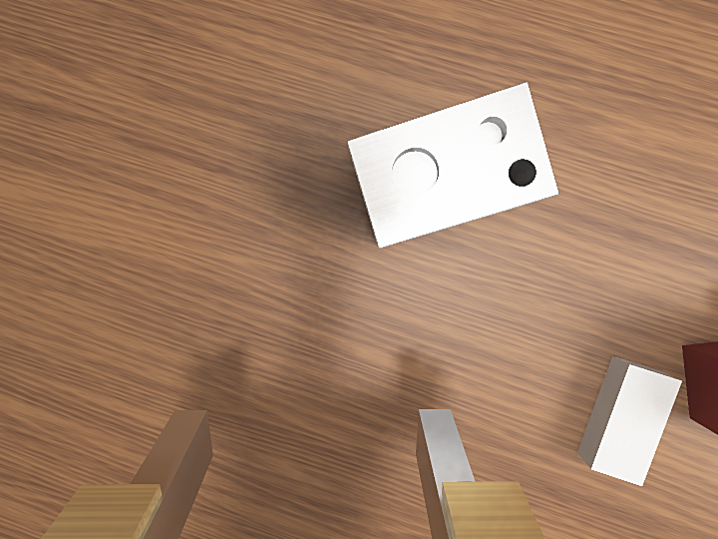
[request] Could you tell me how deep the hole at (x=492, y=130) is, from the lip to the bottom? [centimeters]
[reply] 0.8cm.
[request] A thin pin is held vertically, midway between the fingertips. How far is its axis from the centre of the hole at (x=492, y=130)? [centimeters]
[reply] 13.5cm.
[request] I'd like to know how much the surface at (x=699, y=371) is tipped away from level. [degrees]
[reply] 90 deg.
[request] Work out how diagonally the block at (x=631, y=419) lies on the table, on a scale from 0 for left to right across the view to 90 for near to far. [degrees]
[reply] 73 deg.
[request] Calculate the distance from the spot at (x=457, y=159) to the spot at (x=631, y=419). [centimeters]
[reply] 15.6cm.
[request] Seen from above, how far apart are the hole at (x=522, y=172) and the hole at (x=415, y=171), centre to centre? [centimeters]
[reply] 4.2cm.
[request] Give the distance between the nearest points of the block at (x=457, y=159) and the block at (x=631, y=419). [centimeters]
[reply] 9.3cm.
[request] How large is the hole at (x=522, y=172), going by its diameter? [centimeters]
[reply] 1.1cm.
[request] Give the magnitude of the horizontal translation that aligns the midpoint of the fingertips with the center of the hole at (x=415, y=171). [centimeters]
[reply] 10.7cm.
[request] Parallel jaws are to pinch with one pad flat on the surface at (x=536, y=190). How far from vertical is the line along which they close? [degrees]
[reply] 0 deg.
